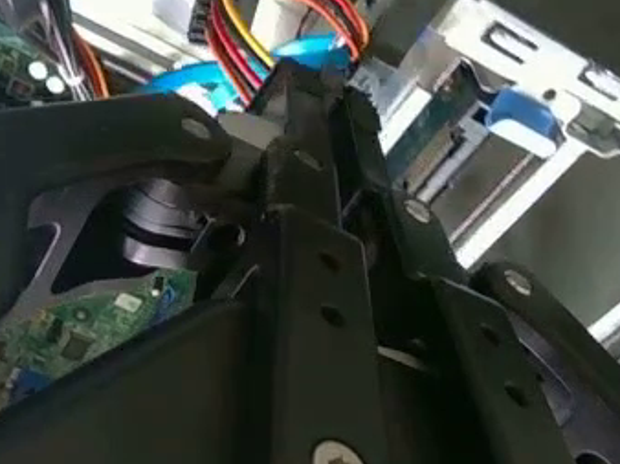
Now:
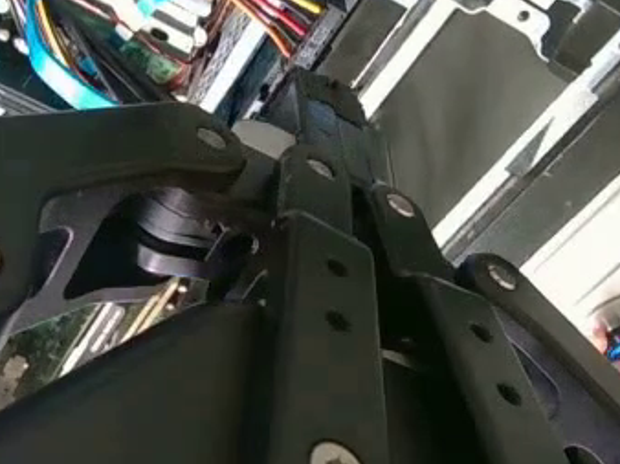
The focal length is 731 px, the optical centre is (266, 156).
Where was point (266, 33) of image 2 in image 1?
hidden
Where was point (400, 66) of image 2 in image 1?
[521, 204]
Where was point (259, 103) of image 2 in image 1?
hidden
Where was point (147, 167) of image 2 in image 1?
on the gripper
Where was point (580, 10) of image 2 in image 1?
out of view
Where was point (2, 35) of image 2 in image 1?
hidden
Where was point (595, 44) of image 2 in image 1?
out of view
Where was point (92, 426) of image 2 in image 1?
on the gripper
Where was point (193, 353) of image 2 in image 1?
on the gripper
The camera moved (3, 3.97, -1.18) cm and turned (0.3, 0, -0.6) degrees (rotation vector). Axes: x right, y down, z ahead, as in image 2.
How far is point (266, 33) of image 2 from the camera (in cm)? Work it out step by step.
Match in image 1: hidden, so can't triangulate
Depth ~ 20.9 cm
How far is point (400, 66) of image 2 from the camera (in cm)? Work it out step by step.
Match in image 1: (521, 204)
Lens distortion: small
Corrected for the turn = (521, 204) rotated by (-0.3, 0, 0.6) degrees = (521, 211)
Parallax in y = 211 - 66 = 145 px
Pixels from centre = 211 - 156 = 55 px
Depth = (focal length * move down - pixels from centre * move ahead) / parallax = (731 * 3.97 - 55 * (-1.18)) / 145 = (2902.07 - (-64.9)) / 145 = 2966.97 / 145 = 20.5 cm
